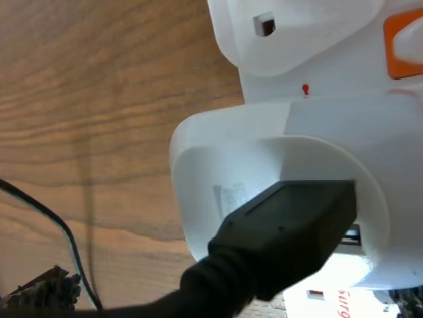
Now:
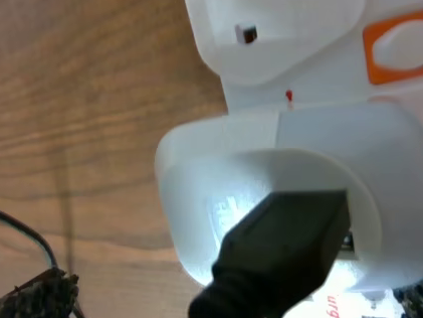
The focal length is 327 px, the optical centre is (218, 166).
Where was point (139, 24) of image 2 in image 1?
[164, 17]
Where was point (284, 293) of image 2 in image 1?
[277, 273]
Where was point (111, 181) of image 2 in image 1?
[131, 171]
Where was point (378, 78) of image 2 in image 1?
[398, 72]
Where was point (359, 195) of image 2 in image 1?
[367, 187]
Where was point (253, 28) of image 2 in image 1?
[272, 20]
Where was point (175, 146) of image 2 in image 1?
[188, 133]
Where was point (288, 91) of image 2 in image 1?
[305, 84]
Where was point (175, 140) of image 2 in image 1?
[189, 126]
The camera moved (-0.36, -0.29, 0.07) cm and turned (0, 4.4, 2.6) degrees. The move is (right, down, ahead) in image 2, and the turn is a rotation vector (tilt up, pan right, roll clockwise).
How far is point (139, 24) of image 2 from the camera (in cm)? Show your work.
Same point in image 1: (164, 17)
Lens distortion: small
With the camera's turn undone = (164, 17) rotated by (0, -4.4, -2.6) degrees = (131, 18)
Disparity in x = 131 - 139 = -8 px, too small to triangulate
Depth ~ 13.9 cm
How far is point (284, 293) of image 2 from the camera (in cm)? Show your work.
Same point in image 1: (277, 273)
Lens distortion: small
With the camera's turn undone = (277, 273) rotated by (0, -4.4, -2.6) degrees = (256, 270)
Disparity in x = 256 - 284 = -28 px
Pixels from centre = 256 - 218 = 38 px
Depth = (focal length * move right - pixels from centre * move ahead) / disparity = (327 * (-0.36) - 38 * 0.07) / (-28) = (-117.72 - 2.66) / (-28) = -120.38 / (-28) = 4.3 cm
